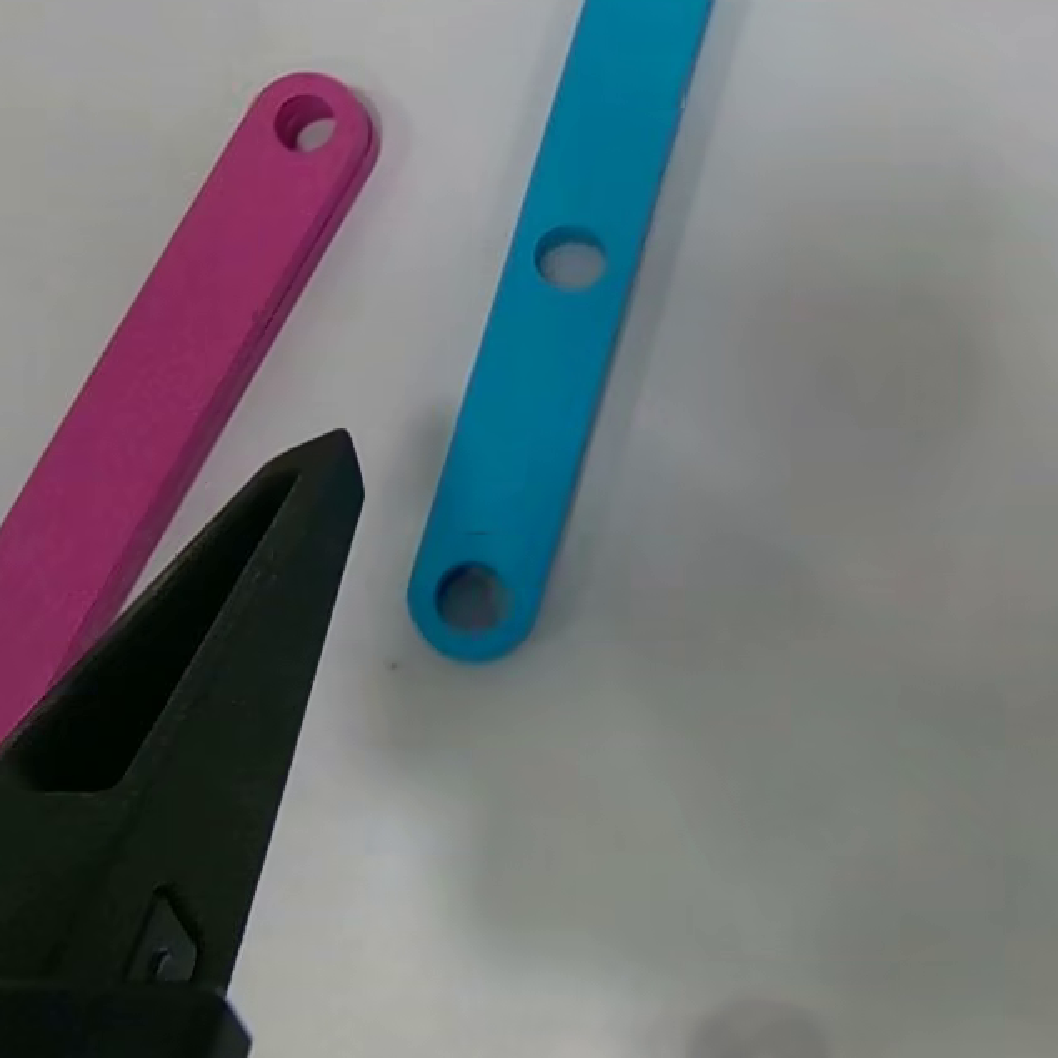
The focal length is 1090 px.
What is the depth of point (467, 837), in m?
0.151
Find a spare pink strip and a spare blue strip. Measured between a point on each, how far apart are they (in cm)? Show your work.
Spare pink strip: pixel (120, 464), depth ≈ 15.2 cm
Spare blue strip: pixel (568, 279), depth ≈ 16.2 cm
Difference across the image ≈ 6.8 cm
Depth difference = 16.2 − 15.2 = 1.0 cm
Distance = √(difference across the image² + depth difference²) = √(6.8² + 1.0²) = 6.9 cm
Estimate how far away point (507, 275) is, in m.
0.156
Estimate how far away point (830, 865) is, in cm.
15.0
